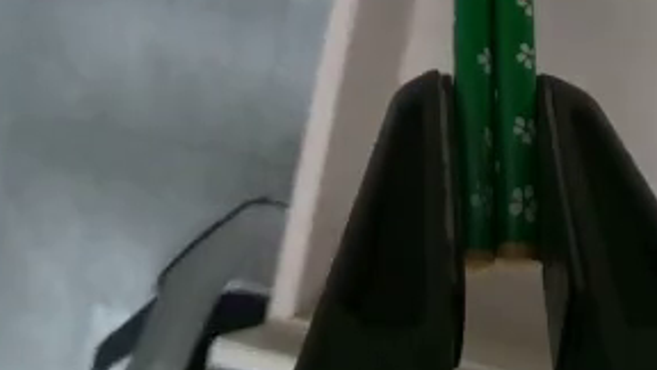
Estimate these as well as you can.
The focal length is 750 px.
### Let me check the distance from the surface at (74, 97) to the surface at (226, 85). Report lengths in cm. Return JSON.
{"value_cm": 27}

### The surface at (197, 279) vs the surface at (74, 97): is the first one nearer the camera? Return JSON.
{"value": true}

### closer one? the surface at (231, 183) / the surface at (26, 346)
Return JSON.
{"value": "surface at (231, 183)"}

### Quick one: depth of the surface at (30, 101)? Report lengths in cm. Return JSON.
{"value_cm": 127}

### Work out how far the surface at (74, 142) is from the camera's viewpoint. Report lengths in cm. Return JSON.
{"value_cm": 125}

### depth from camera for the surface at (226, 85)
Report lengths in cm. Return JSON.
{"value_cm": 114}

### Judging from the image, how far is the surface at (197, 279) from the surface at (26, 346)? Report lengths in cm. Return JSON.
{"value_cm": 53}

